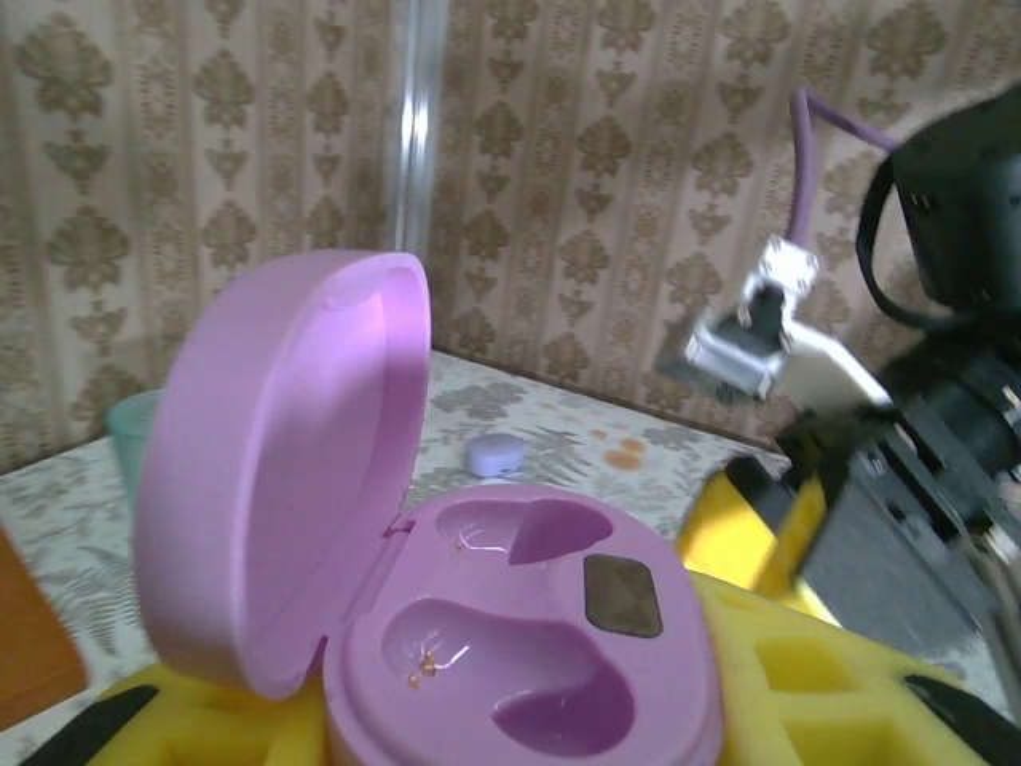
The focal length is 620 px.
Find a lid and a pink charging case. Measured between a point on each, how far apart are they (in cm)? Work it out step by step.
Lid: pixel (281, 450), depth ≈ 6.5 cm
Pink charging case: pixel (504, 623), depth ≈ 6.6 cm
Difference in the image plane ≈ 3.0 cm
Depth difference = 6.6 − 6.5 = 0.1 cm
Straight-line distance = √(difference in the image plane² + depth difference²) = √(3.0² + 0.1²) = 3.0 cm
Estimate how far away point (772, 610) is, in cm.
7.6
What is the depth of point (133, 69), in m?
0.499
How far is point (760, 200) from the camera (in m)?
0.685
